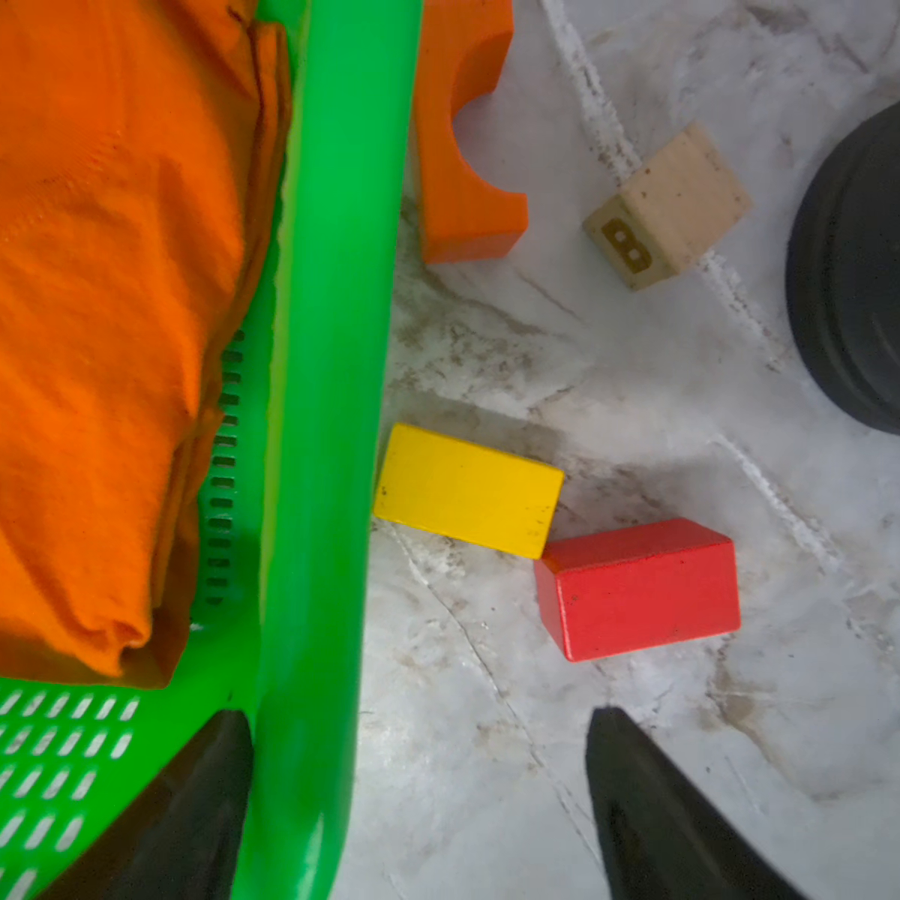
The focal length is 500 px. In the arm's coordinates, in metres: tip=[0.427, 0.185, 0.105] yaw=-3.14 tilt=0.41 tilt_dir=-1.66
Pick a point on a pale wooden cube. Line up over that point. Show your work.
Pale wooden cube: at (668, 206)
Going straight down, the gripper lands at: (416, 583)
Gap right in the picture ≈ 0.071 m
Gap up in the picture ≈ 0.114 m
Picture right, in the arm's axes = (cos(yaw), sin(yaw)) = (cos(-3.14), sin(-3.14)) = (-1.000, -0.002)
Picture up, in the arm's axes = (-sin(yaw), cos(yaw)) = (0.002, -1.000)
Move = gap right · picture right + gap up · picture up = 0.071 · (-1.000, -0.002) + 0.114 · (0.002, -1.000) = (-0.071, -0.114) m
Goal = tip + move = (0.427, 0.185) + (-0.071, -0.114) = (0.356, 0.071) m
Length of the move = √((-0.071)² + (-0.114)²) = 0.134 m
Lined up before the move (within 0.02 m)? 0.134 ≥ 0.02, so no
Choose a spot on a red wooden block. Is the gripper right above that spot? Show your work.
Red wooden block: at (640, 588)
Going straight down, the gripper lands at: (416, 583)
Gap right in the picture ≈ 0.069 m
Gap up in the picture ≈ 0.008 m
Picture right, in the arm's axes = (cos(yaw), sin(yaw)) = (cos(-3.14), sin(-3.14)) = (-1.000, -0.002)
Picture up, in the arm's axes = (-sin(yaw), cos(yaw)) = (0.002, -1.000)
Move = gap right · picture right + gap up · picture up = 0.069 · (-1.000, -0.002) + 0.008 · (0.002, -1.000) = (-0.069, -0.008) m
Goal = tip + move = (0.427, 0.185) + (-0.069, -0.008) = (0.358, 0.177) m
Length of the move = √((-0.069)² + (-0.008)²) = 0.069 m
Lined up (within 0.02 m)? 0.069 ≥ 0.02, so no
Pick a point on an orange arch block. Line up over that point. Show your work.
Orange arch block: at (445, 193)
Going straight down, the gripper lands at: (416, 583)
Gap right in the picture ≈ 0.006 m
Gap up in the picture ≈ 0.115 m
Picture right, in the arm's axes = (cos(yaw), sin(yaw)) = (cos(-3.14), sin(-3.14)) = (-1.000, -0.002)
Picture up, in the arm's axes = (-sin(yaw), cos(yaw)) = (0.002, -1.000)
Move = gap right · picture right + gap up · picture up = 0.006 · (-1.000, -0.002) + 0.115 · (0.002, -1.000) = (-0.006, -0.115) m
Goal = tip + move = (0.427, 0.185) + (-0.006, -0.115) = (0.421, 0.070) m
Length of the move = √((-0.006)² + (-0.115)²) = 0.115 m
Lined up before the move (within 0.02 m)? 0.115 ≥ 0.02, so no
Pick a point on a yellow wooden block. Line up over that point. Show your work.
Yellow wooden block: at (466, 491)
Going straight down, the gripper lands at: (416, 583)
Gap right in the picture ≈ 0.015 m
Gap up in the picture ≈ 0.034 m
Picture right, in the arm's axes = (cos(yaw), sin(yaw)) = (cos(-3.14), sin(-3.14)) = (-1.000, -0.002)
Picture up, in the arm's axes = (-sin(yaw), cos(yaw)) = (0.002, -1.000)
Move = gap right · picture right + gap up · picture up = 0.015 · (-1.000, -0.002) + 0.034 · (0.002, -1.000) = (-0.015, -0.034) m
Goal = tip + move = (0.427, 0.185) + (-0.015, -0.034) = (0.412, 0.151) m
Length of the move = √((-0.015)² + (-0.034)²) = 0.037 m
Lined up before the move (within 0.02 m)? 0.037 ≥ 0.02, so no
